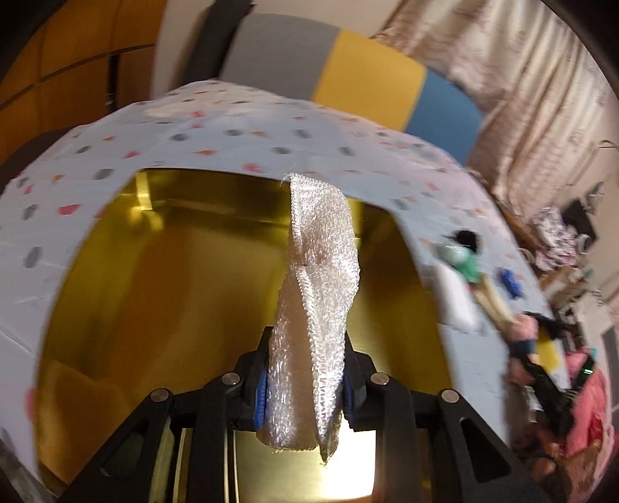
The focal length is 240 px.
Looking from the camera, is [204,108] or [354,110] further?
[354,110]

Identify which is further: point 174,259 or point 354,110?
point 354,110

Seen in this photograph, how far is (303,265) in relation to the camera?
11.7 cm

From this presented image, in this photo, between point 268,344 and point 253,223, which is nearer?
point 268,344

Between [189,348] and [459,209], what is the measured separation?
0.639 m

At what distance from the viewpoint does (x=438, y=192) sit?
52.4 centimetres

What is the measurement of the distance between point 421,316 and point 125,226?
0.285 metres

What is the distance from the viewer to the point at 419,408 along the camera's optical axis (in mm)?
63

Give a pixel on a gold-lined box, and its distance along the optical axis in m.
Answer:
(194, 279), 0.185 m

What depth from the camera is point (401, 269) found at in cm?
22.2

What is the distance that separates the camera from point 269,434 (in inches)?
3.01

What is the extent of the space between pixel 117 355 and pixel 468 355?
36.2 centimetres

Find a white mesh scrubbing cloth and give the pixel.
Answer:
(317, 294)

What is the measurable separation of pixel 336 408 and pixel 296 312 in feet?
0.141

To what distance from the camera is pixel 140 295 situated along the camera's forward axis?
16.0 cm

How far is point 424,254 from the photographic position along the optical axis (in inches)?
12.50

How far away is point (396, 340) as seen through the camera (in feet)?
0.675

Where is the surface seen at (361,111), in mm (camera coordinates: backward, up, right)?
(-754, 613, 222)

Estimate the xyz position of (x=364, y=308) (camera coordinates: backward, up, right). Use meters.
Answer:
(-0.221, -0.037, 0.058)
